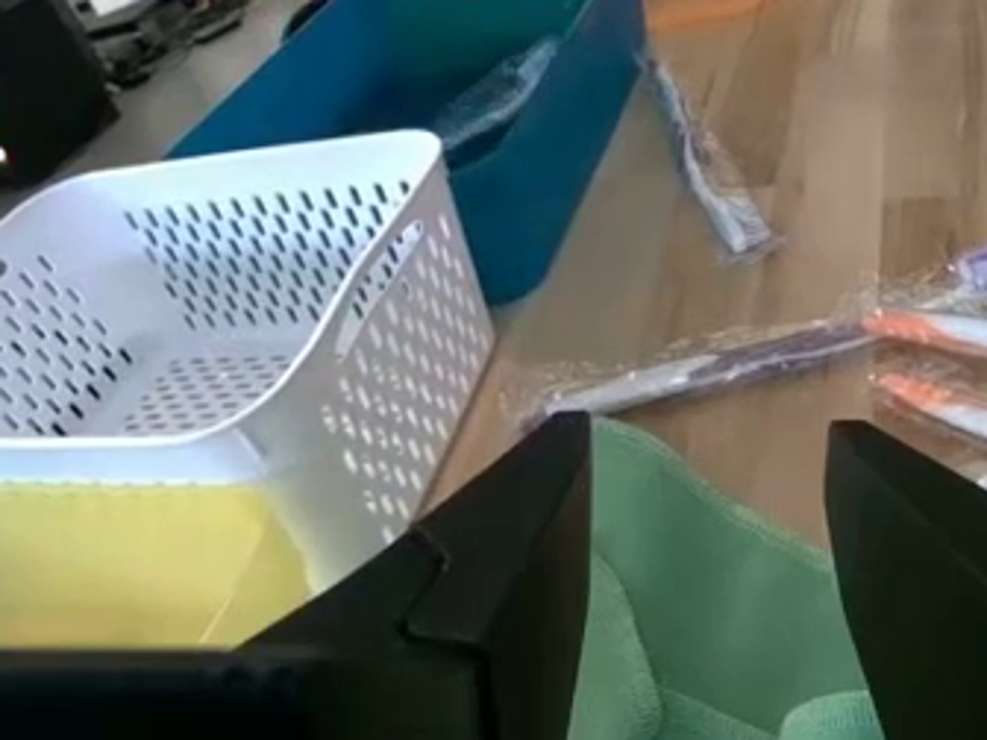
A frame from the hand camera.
Query: To tow the white basket at pixel (218,315) toward the nearer side edge of the picture, do you pull it left?
Result: yes
Query: Which side should I shove the white basket at pixel (218,315) from, left or right, so it slides out of the frame across the closer side edge?
Result: right
